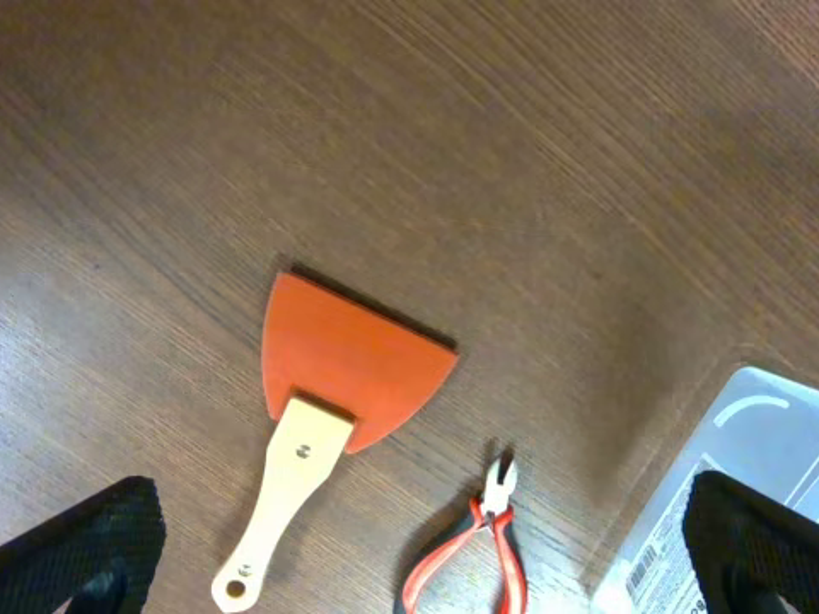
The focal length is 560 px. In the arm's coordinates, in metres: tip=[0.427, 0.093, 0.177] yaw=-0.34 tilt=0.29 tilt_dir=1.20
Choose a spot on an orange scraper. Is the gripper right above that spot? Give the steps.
Orange scraper: pixel (355, 369)
Where the gripper would land: (423, 313)
Offset right in the picture ~ -0.034 m
Offset up in the picture ~ -0.027 m
Picture right, in the arm's axes = (cos(yaw), sin(yaw)) = (cos(-0.34), sin(-0.34)) = (0.943, -0.333)
Picture up, in the arm's axes = (-sin(yaw), cos(yaw)) = (0.333, 0.943)
Move = offset right * picture right + offset up * picture up = -0.034 * (0.943, -0.333) + (-0.027) * (0.333, 0.943) = (-0.041, -0.014) m
Goal = tip + move = (0.427, 0.093) + (-0.041, -0.014) = (0.386, 0.079) m
Distance to move = sqrt((-0.041)**2 + (-0.014)**2) = 0.043 m
Lined up (within 0.02 m)? 0.043 >= 0.02, so no
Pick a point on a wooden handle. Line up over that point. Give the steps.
Wooden handle: pixel (311, 435)
Where the gripper would land: (423, 313)
Offset right in the picture ~ -0.055 m
Offset up in the picture ~ -0.060 m
Picture right, in the arm's axes = (cos(yaw), sin(yaw)) = (cos(-0.34), sin(-0.34)) = (0.943, -0.333)
Picture up, in the arm's axes = (-sin(yaw), cos(yaw)) = (0.333, 0.943)
Move = offset right * picture right + offset up * picture up = -0.055 * (0.943, -0.333) + (-0.060) * (0.333, 0.943) = (-0.072, -0.038) m
Goal = tip + move = (0.427, 0.093) + (-0.072, -0.038) = (0.355, 0.055) m
Distance to move = sqrt((-0.072)**2 + (-0.038)**2) = 0.081 m
Lined up already (within 0.02 m)? 0.081 >= 0.02, so no
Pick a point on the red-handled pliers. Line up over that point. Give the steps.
Red-handled pliers: pixel (488, 514)
Where the gripper would land: (423, 313)
Offset right in the picture ~ 0.036 m
Offset up in the picture ~ -0.109 m
Picture right, in the arm's axes = (cos(yaw), sin(yaw)) = (cos(-0.34), sin(-0.34)) = (0.943, -0.333)
Picture up, in the arm's axes = (-sin(yaw), cos(yaw)) = (0.333, 0.943)
Move = offset right * picture right + offset up * picture up = 0.036 * (0.943, -0.333) + (-0.109) * (0.333, 0.943) = (-0.002, -0.115) m
Goal = tip + move = (0.427, 0.093) + (-0.002, -0.115) = (0.425, -0.022) m
Distance to move = sqrt((-0.002)**2 + (-0.115)**2) = 0.115 m
Lined up already (within 0.02 m)? 0.115 >= 0.02, so no
